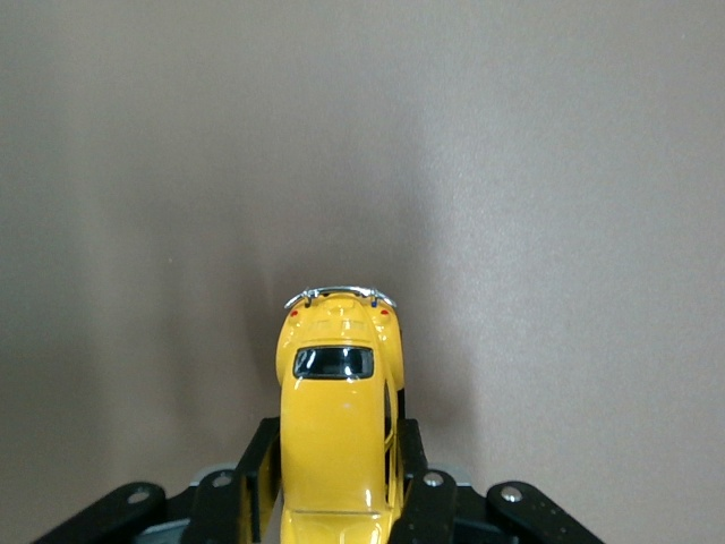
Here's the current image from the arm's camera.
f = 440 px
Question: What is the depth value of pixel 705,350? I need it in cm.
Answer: 16.7 centimeters

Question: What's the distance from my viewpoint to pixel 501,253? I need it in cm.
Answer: 16.8 centimeters

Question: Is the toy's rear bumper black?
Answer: No, it's silver.

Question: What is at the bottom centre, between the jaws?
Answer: A toy car

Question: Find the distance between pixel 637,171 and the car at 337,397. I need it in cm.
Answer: 13.8 centimeters

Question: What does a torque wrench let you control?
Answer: How tightly a bolt is turned

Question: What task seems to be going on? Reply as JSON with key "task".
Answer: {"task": "gripping a yellow toy car"}

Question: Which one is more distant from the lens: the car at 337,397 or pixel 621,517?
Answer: Pixel 621,517

